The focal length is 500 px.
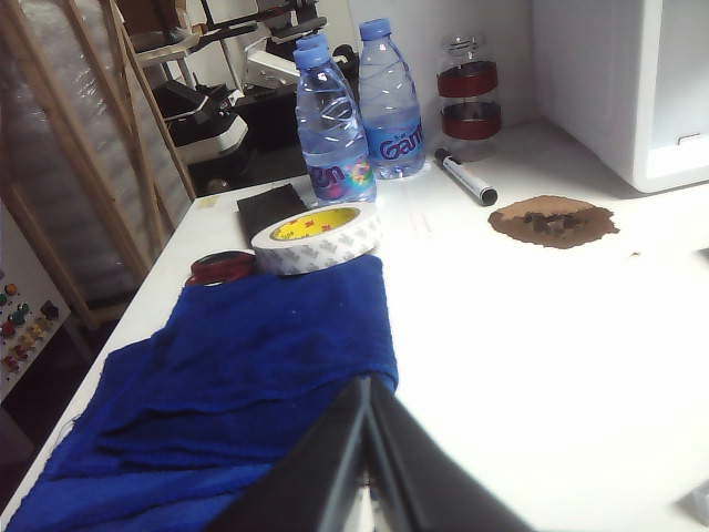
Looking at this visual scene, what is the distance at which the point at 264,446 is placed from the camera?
0.282 metres

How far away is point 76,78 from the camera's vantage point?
169.8 centimetres

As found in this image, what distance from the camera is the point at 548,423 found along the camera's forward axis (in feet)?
0.875

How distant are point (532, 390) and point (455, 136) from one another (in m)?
0.368

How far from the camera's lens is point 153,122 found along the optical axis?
7.112ft

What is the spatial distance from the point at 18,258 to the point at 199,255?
4.786 feet

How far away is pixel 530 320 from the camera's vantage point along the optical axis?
0.334 metres

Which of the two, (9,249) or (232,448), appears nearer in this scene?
(232,448)

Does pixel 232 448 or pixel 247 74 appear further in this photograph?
pixel 247 74

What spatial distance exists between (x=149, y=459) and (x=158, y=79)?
3.229m

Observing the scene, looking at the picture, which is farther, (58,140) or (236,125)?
(236,125)

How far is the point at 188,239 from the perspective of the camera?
1.866 feet

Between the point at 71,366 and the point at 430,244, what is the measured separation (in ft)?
6.007

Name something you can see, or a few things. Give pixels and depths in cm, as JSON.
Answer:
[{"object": "blue cloth", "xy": [244, 377], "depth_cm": 32.9}, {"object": "tape roll", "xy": [316, 237], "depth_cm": 41.6}]

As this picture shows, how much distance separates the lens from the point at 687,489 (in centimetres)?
22.6

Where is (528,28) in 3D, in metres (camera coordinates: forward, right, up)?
(0.574, 0.187, 0.272)

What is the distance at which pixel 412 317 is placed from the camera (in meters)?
0.364

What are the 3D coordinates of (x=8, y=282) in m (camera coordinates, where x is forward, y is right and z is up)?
(1.576, -1.113, -0.044)
